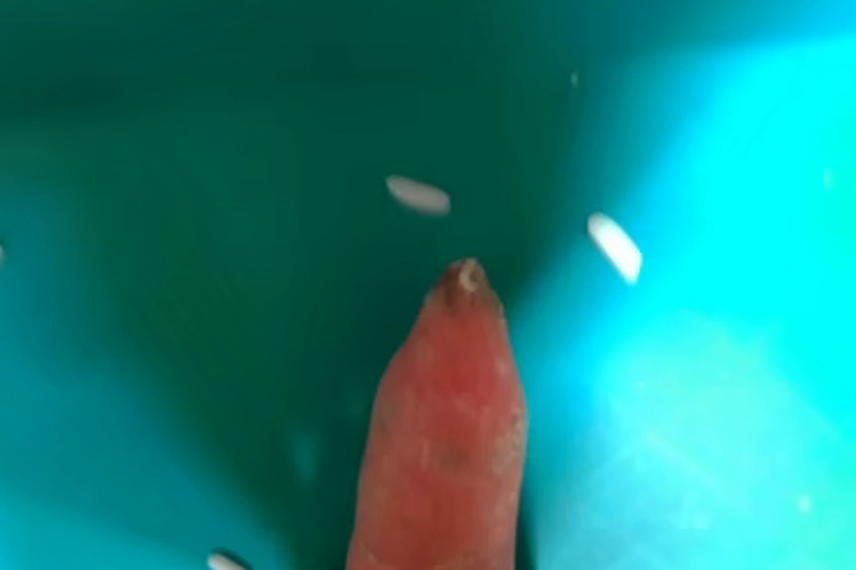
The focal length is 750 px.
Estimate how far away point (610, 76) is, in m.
0.061
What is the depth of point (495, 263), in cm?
7.1
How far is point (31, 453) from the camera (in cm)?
8.6
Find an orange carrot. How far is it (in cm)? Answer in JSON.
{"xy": [431, 552], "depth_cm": 7.4}
